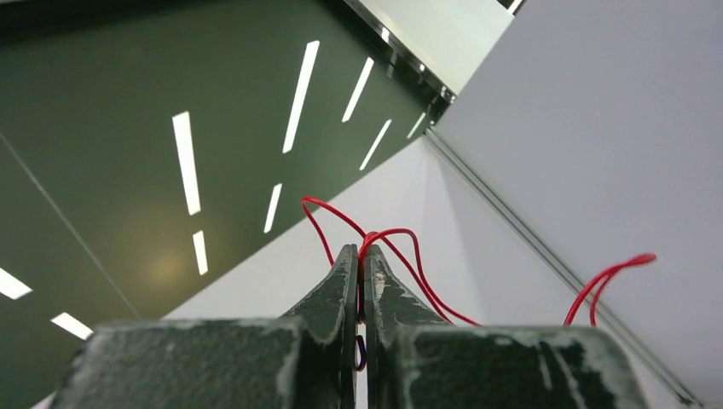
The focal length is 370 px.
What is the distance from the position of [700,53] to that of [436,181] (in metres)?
0.574

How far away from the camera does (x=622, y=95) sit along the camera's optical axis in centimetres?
69.3

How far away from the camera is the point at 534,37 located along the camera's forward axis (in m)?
0.752

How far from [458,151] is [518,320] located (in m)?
0.476

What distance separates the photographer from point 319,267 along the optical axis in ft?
2.606

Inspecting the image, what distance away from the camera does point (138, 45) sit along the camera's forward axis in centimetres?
114.4

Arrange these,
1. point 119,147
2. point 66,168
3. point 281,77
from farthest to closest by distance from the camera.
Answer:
1. point 281,77
2. point 119,147
3. point 66,168

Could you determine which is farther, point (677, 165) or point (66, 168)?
point (66, 168)

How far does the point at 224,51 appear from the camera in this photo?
4.827ft

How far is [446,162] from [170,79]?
3.314ft

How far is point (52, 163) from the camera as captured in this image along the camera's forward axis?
1063 millimetres

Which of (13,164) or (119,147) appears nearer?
(13,164)

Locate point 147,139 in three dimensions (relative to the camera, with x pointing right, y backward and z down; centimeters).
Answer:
(-79.5, -131.8, -24.0)

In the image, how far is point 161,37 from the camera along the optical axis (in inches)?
47.39

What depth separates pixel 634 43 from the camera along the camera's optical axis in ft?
2.102

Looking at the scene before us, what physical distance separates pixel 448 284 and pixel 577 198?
1.193 feet

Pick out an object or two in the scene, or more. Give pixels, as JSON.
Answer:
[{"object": "red cable", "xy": [401, 256]}]

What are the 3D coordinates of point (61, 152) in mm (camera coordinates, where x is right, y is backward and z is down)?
(-899, -1072, -158)
